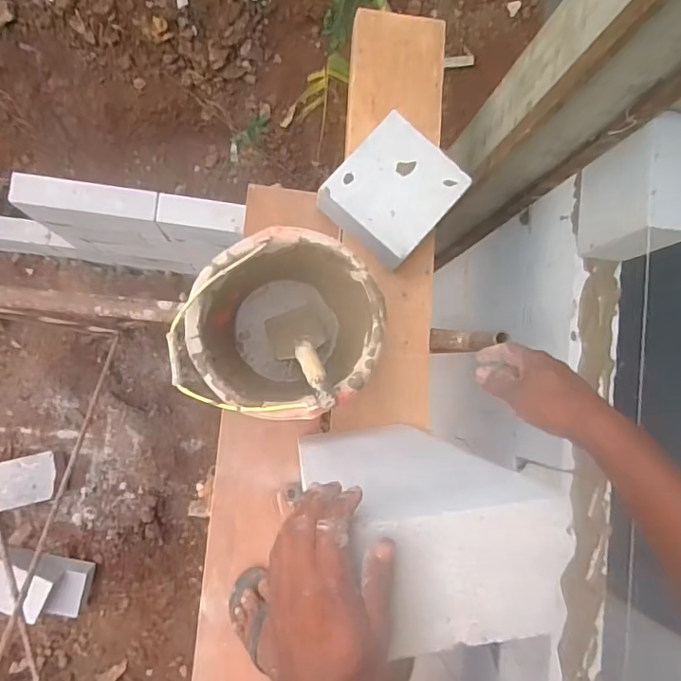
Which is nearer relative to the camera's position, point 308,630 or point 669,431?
point 308,630

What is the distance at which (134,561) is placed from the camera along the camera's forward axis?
2.564 m

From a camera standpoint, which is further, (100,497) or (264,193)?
(100,497)

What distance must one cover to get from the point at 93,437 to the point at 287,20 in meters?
2.208

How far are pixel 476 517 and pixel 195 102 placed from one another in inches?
107.96

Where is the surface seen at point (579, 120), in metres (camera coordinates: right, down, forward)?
(0.434, -0.398, 0.962)

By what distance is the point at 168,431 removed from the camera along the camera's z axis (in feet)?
8.640

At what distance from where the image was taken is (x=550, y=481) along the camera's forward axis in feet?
3.536

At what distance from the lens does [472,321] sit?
1669 millimetres

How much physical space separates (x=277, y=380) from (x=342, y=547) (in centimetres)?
63.5

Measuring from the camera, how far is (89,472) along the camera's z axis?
8.440 feet

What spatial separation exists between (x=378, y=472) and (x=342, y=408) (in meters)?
0.460

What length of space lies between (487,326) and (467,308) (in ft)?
0.695

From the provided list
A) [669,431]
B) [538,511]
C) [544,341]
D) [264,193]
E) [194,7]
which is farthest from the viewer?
[194,7]

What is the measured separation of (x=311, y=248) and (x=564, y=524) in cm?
57.1

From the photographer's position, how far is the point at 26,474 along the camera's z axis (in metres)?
2.484

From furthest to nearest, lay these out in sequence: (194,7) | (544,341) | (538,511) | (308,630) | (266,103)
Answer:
1. (266,103)
2. (194,7)
3. (544,341)
4. (538,511)
5. (308,630)

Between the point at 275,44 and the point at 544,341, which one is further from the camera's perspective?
the point at 275,44

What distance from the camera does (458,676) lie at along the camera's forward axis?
4.552 ft

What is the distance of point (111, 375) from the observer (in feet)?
8.838

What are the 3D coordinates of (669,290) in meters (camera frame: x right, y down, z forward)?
(0.986, -0.149, 1.592)

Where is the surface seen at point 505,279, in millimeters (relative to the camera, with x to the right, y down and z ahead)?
(443, -165, 1428)

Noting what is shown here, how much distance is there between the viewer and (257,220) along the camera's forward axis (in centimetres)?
100.5
